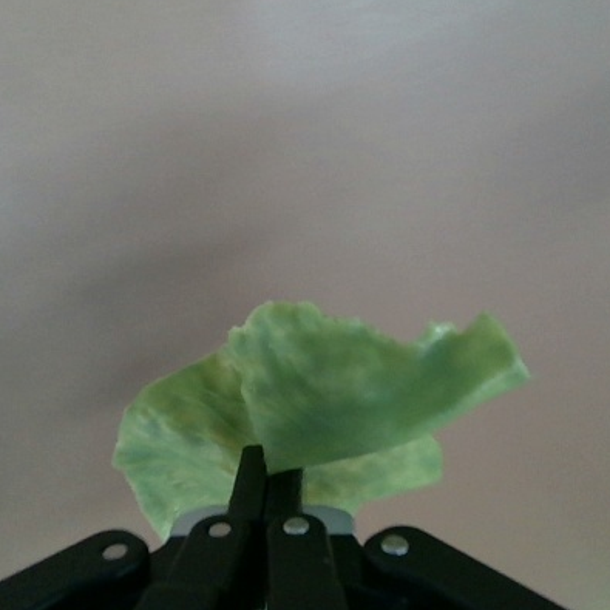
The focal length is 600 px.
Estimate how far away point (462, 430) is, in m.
0.517
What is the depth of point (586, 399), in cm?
51.4
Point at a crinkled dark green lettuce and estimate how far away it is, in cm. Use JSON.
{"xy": [342, 402], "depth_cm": 14.9}
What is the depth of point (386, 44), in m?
0.420
